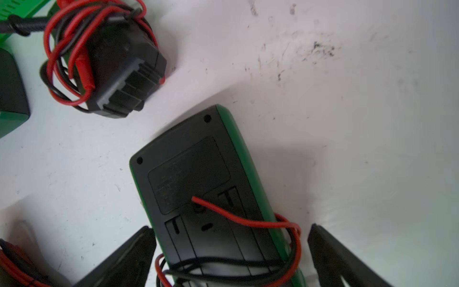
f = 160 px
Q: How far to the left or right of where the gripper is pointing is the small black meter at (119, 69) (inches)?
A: Left by 3.1 inches
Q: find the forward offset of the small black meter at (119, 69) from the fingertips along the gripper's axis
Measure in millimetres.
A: 57 millimetres
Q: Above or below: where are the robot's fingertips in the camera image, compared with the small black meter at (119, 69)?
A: Below
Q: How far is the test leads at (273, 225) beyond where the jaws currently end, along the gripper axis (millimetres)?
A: 5 millimetres
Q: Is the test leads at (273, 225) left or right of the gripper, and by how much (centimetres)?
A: Right by 2.6 centimetres
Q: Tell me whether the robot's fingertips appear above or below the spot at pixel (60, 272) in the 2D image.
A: Above
